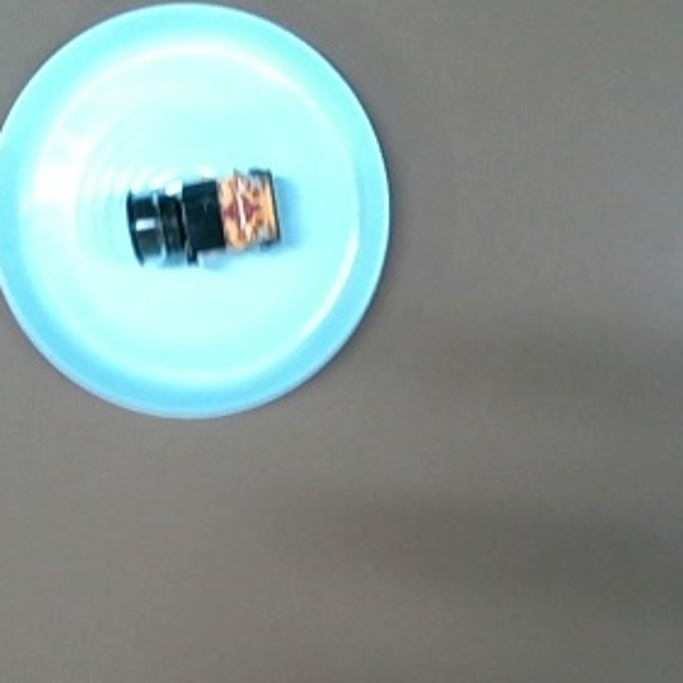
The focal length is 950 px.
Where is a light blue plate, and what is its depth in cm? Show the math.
Location: (161, 98)
Opposite edges: (188, 6), (188, 416)
Span in pixels = 416 - 6 = 410 px
True span ~ 18.7 cm
Distance = focal length * true span / span in pixels = 950 * 18.7 / 410 = 43.3 cm
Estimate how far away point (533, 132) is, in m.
0.43
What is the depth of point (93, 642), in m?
0.48
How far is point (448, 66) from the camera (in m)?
0.43
